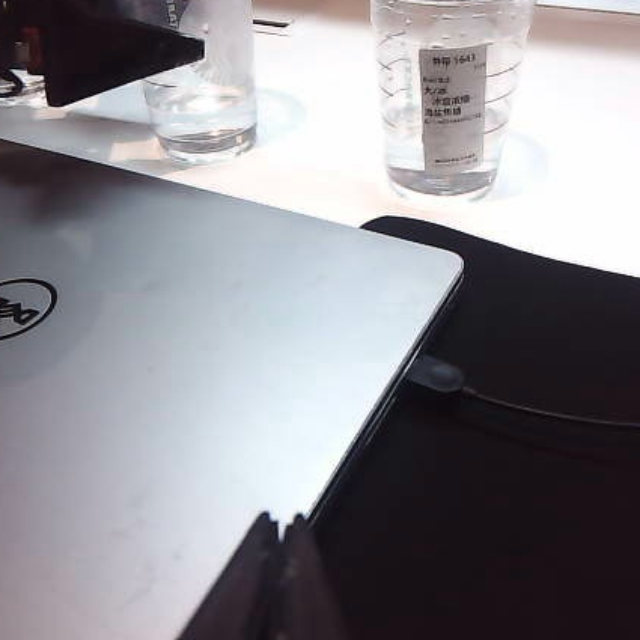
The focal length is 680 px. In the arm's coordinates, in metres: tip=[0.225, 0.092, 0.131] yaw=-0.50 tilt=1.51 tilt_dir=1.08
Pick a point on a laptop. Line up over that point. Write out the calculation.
Laptop: at (121, 362)
Spot straight below the gripper: below the picture
Error right in the picture ≈ -0.079 m
Error up in the picture ≈ 0.131 m
Picture right, in the arm's axes = (cos(yaw), sin(yaw)) = (cos(-0.50), sin(-0.50)) = (0.878, -0.479)
Picture up, in the arm's axes = (-sin(yaw), cos(yaw)) = (0.479, 0.878)
Move = error right × picture right + error up × picture up = -0.079 × (0.878, -0.479) + 0.131 × (0.479, 0.878) = (-0.007, 0.153) m
Goal = tip + move = (0.225, 0.092) + (-0.007, 0.153) = (0.218, 0.245) m
Length of the move = √((-0.007)² + 0.153²) = 0.153 m
Lined up before moving (within 0.02 m)? 0.153 ≥ 0.02, so no
